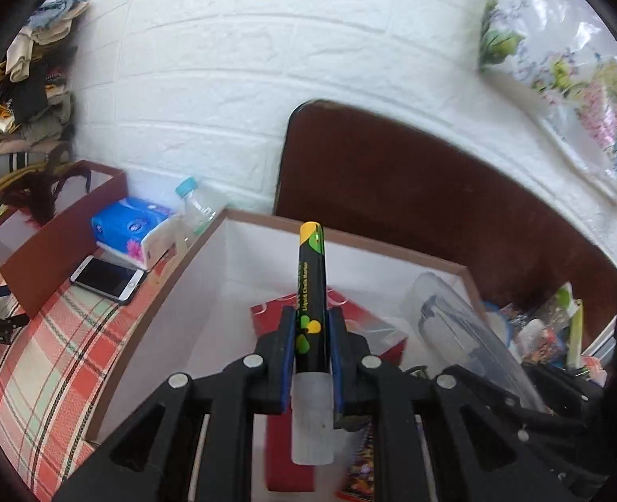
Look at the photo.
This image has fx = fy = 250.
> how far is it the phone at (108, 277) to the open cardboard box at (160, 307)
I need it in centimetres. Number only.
19.5
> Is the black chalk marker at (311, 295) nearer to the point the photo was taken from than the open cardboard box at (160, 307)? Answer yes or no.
yes
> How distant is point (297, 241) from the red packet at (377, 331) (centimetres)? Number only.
12.9
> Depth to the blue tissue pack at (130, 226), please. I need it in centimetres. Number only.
28.4
